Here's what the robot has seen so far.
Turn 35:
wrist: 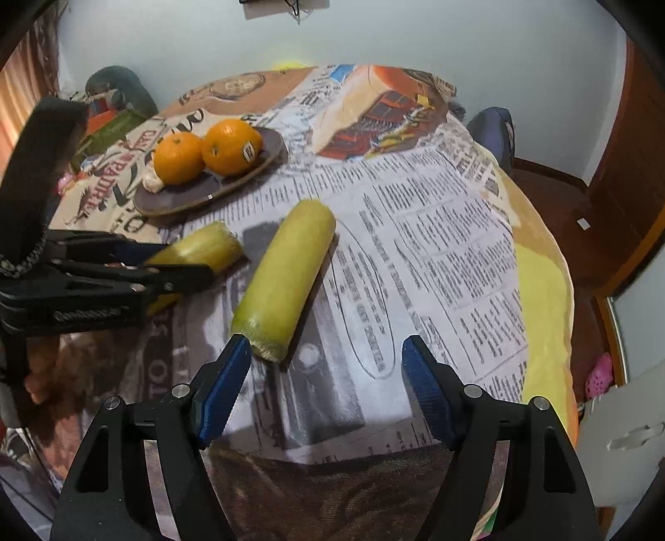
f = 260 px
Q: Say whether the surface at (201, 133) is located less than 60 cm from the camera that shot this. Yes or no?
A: Yes
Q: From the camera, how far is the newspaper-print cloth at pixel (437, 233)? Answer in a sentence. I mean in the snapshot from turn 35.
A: The newspaper-print cloth at pixel (437, 233) sits about 18.8 cm away.
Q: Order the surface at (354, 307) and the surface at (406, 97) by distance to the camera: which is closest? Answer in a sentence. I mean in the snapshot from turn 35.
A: Pretty sure it's the surface at (354, 307).
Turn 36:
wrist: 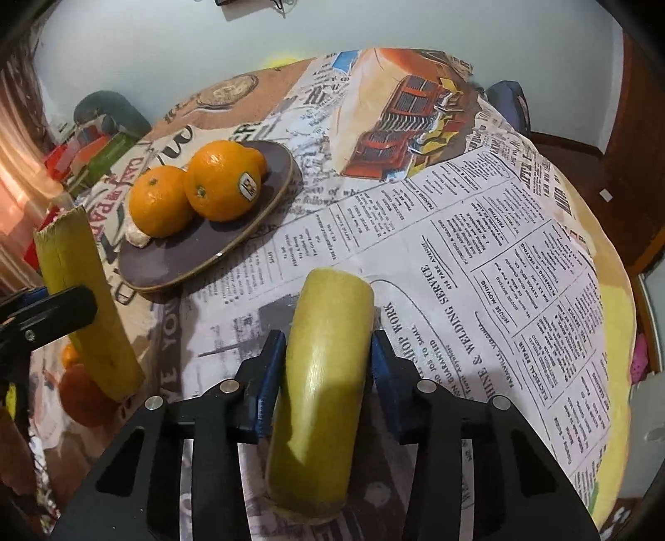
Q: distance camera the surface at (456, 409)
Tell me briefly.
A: Around 6.4 cm.
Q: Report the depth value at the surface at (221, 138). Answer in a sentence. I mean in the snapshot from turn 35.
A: That's 21.0 cm.
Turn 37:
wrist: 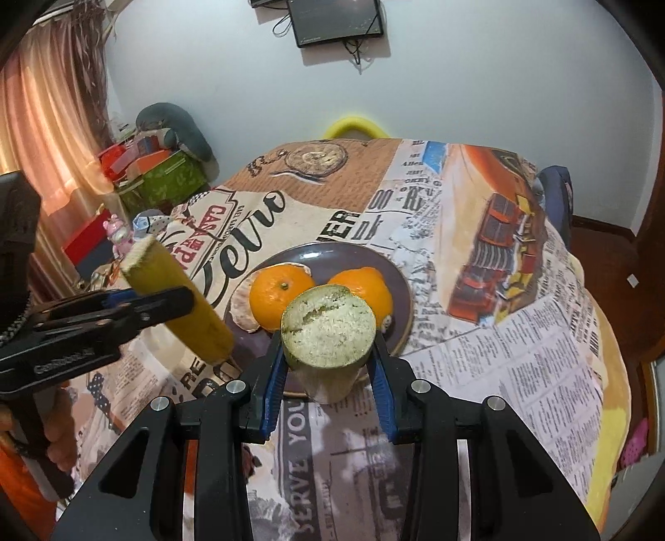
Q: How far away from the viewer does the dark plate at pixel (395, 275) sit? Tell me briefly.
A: Looks like 26.3 cm.
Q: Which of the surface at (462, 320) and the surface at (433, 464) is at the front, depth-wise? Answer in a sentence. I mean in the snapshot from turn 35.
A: The surface at (433, 464) is nearer.
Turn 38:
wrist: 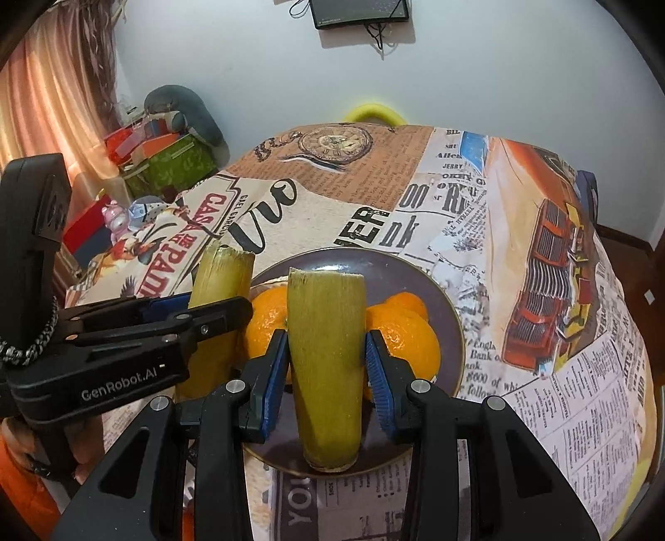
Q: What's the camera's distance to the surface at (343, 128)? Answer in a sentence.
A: I'd say 45.1 cm.
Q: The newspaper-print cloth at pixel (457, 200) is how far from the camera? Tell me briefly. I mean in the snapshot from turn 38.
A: 27.8 cm from the camera.
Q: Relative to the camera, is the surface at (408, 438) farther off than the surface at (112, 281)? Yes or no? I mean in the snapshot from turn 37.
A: No
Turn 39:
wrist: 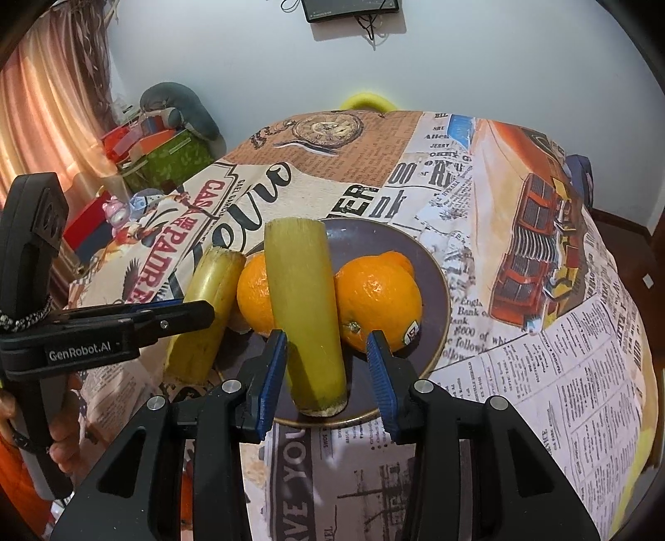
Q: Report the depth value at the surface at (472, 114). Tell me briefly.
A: Depth: 85.4 cm.
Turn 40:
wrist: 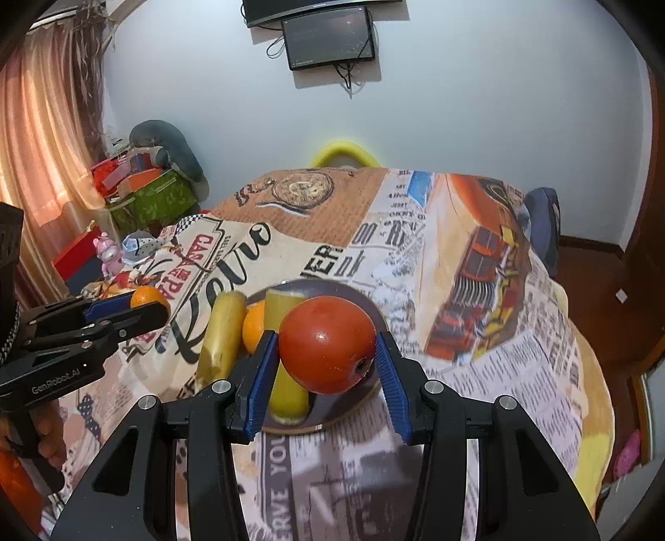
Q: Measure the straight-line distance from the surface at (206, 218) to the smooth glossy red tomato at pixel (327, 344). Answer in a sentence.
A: I'd say 48.3 cm.
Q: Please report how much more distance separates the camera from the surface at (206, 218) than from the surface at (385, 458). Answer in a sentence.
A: Depth difference is 32.0 cm.
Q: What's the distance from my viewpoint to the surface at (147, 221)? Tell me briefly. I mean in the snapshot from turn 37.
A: 60.4 cm.
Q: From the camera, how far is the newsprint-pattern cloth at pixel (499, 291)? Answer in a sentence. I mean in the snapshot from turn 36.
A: The depth is 12.1 cm.
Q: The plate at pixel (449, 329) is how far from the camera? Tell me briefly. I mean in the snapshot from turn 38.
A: About 16.8 cm.
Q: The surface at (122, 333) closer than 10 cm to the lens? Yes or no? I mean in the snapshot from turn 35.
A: No
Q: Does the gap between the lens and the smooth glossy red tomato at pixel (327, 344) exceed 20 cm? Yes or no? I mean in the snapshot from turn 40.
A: No
